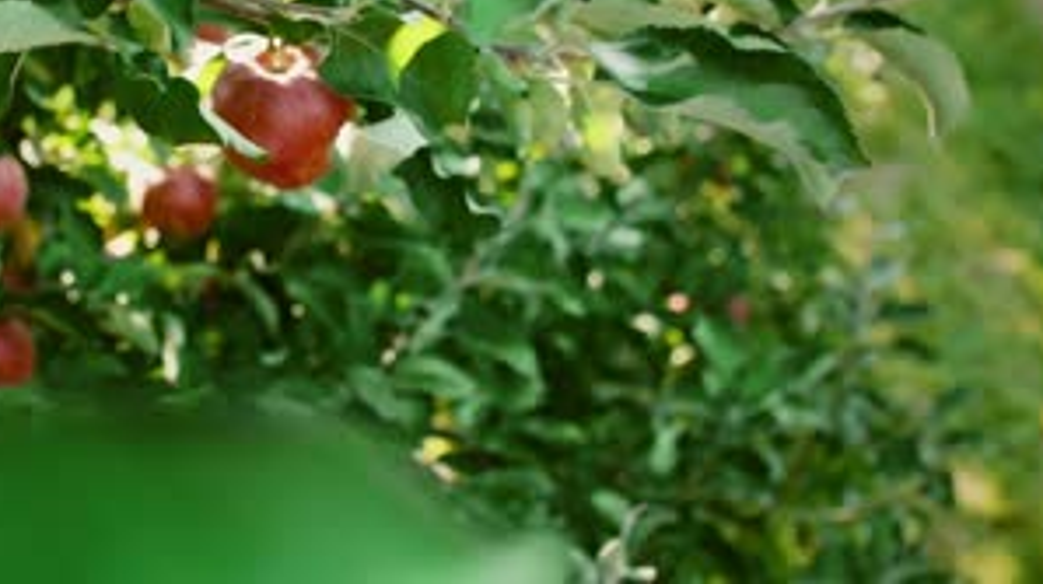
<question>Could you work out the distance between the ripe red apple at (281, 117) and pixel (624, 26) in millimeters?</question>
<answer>167 millimetres.</answer>
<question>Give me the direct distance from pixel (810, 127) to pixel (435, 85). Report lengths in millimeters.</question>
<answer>151 millimetres.</answer>
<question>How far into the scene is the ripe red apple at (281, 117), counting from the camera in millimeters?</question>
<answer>1303 millimetres.</answer>
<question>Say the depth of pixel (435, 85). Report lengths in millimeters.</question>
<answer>1191 millimetres.</answer>
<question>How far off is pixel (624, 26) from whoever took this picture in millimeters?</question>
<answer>1222 millimetres.</answer>
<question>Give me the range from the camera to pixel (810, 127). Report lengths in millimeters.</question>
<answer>1188 millimetres.</answer>
